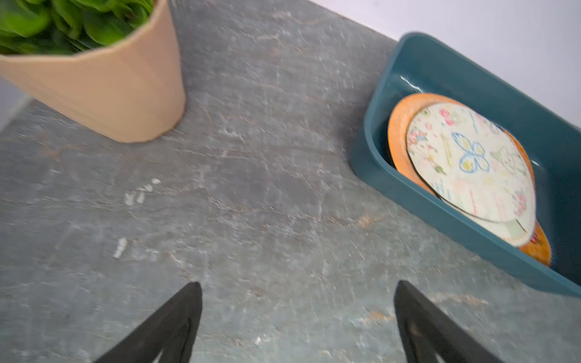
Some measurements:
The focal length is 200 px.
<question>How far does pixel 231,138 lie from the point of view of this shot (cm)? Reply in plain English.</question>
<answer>That's 26.5 cm.</answer>
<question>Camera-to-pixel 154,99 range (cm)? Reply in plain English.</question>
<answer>Looks like 19.2 cm.</answer>
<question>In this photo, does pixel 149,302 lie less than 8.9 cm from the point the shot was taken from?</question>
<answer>no</answer>
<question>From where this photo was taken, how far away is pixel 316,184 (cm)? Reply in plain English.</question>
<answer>26.7 cm or so.</answer>
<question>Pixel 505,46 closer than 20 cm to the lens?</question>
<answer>no</answer>
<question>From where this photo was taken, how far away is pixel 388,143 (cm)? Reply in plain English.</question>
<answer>27.9 cm, roughly.</answer>
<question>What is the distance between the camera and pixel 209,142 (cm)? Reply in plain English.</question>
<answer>Around 25.7 cm.</answer>
